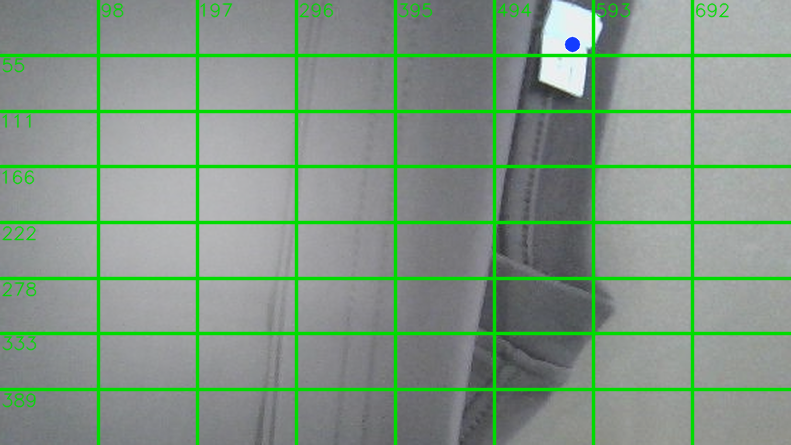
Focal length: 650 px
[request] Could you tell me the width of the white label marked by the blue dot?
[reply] 0.012 m
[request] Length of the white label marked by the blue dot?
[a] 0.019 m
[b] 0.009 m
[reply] a
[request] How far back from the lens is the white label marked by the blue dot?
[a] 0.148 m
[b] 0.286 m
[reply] a
